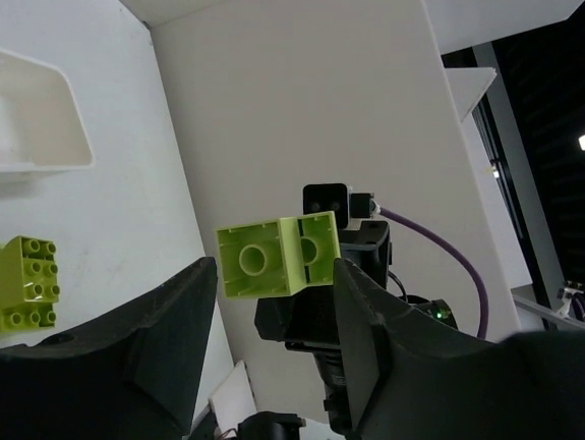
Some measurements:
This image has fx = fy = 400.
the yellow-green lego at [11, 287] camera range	0.271m
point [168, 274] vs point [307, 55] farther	point [307, 55]
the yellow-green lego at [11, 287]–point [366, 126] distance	0.657m
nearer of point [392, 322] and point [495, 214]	point [392, 322]
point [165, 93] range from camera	0.832m
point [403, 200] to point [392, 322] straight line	0.716m
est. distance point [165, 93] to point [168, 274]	0.425m
